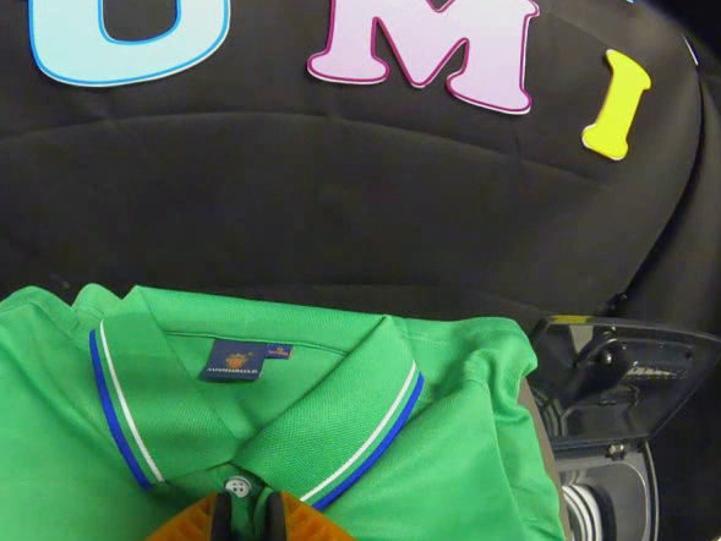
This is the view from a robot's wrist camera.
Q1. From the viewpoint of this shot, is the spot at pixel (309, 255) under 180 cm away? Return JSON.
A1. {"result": true}

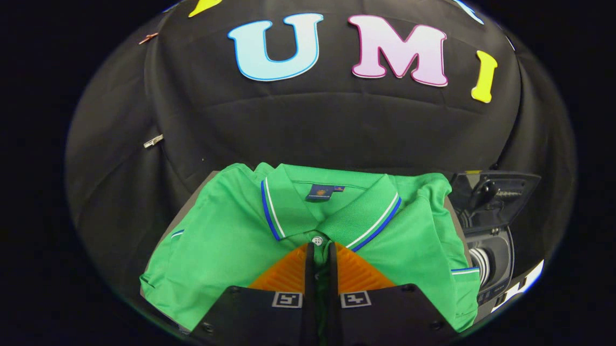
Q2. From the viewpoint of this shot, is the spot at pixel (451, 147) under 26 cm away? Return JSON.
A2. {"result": false}

